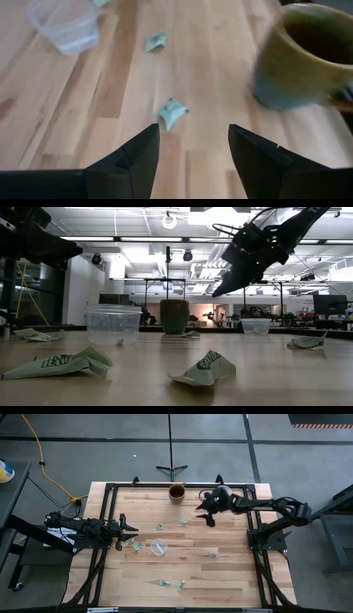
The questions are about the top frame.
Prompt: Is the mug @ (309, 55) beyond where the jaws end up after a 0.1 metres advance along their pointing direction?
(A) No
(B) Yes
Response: (A) No

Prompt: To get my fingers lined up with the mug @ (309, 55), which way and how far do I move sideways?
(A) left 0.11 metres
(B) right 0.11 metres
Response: (B) right 0.11 metres

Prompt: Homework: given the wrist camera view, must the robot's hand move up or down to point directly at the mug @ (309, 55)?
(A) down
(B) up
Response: (B) up

